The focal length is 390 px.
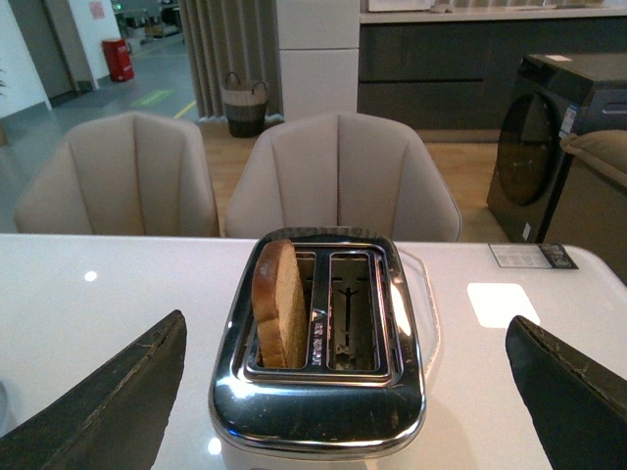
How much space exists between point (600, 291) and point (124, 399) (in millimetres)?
756

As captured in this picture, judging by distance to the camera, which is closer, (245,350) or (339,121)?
(245,350)

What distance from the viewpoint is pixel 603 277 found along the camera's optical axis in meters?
0.659

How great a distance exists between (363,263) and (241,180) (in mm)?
523

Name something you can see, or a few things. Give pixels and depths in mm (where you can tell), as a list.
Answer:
- dark appliance (544, 137)
- toaster (318, 393): 265 mm
- bread (276, 303): 292 mm
- card (534, 255): 713 mm

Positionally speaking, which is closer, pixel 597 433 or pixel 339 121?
pixel 597 433

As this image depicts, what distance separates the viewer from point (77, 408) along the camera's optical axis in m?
0.066

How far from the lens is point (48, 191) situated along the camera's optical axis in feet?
2.994

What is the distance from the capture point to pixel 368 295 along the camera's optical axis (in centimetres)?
37.9

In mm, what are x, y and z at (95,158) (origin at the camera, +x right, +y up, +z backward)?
(-534, 200, -949)

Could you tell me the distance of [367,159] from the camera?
881 mm

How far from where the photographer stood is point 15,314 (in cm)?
61.0

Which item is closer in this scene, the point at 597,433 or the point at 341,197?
the point at 597,433

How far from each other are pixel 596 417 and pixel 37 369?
630 millimetres

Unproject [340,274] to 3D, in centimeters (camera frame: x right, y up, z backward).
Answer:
(2.8, -3.7, -41.1)

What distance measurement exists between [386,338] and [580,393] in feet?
0.778

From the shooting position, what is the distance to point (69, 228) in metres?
0.954

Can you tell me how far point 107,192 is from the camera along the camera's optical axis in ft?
3.189
